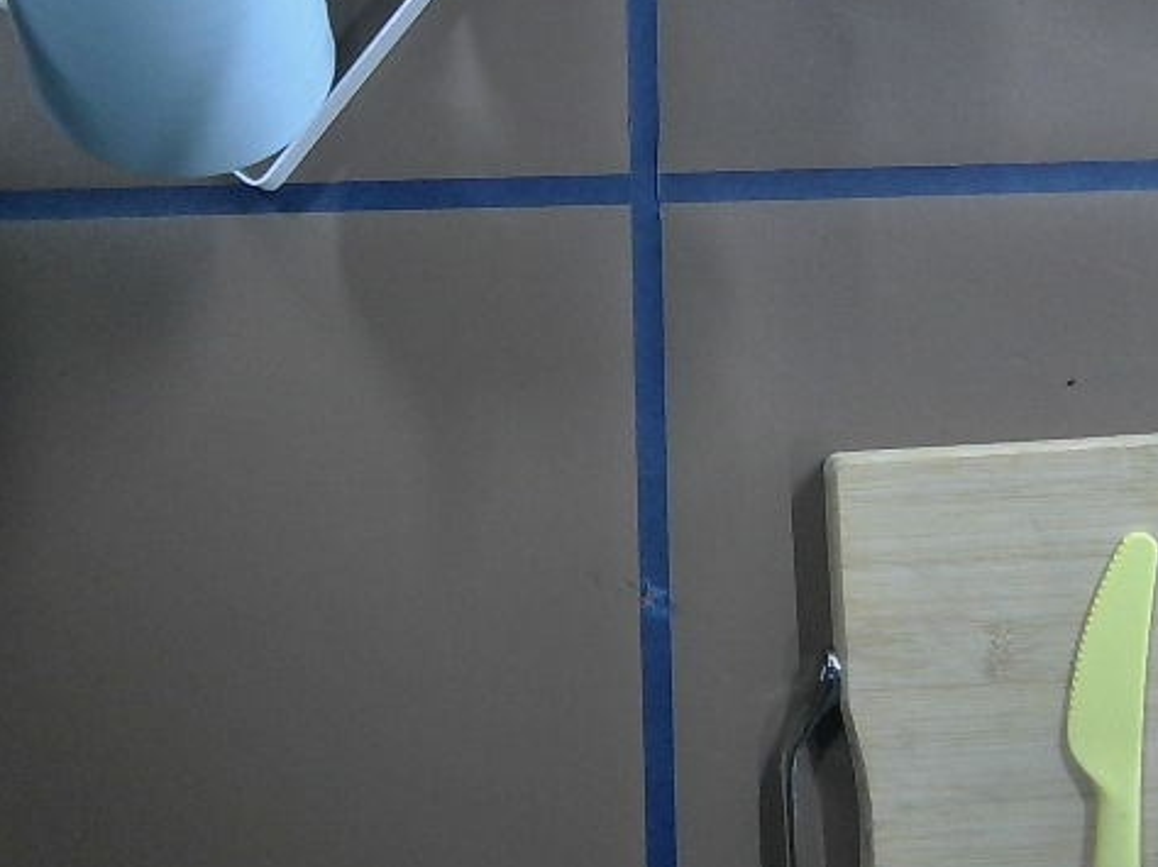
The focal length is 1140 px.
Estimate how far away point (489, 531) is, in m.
0.36
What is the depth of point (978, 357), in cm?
36.5
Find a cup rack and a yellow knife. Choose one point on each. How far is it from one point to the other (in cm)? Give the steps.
Cup rack: pixel (350, 86), depth ≈ 36.2 cm
Yellow knife: pixel (1115, 643), depth ≈ 34.9 cm
Difference in the image plane ≈ 29.5 cm
Depth difference = 36.2 − 34.9 = 1.3 cm
Total distance = √(difference in the image plane² + depth difference²) = √(29.5² + 1.3²) = 29.5 cm
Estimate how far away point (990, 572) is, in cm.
35.1
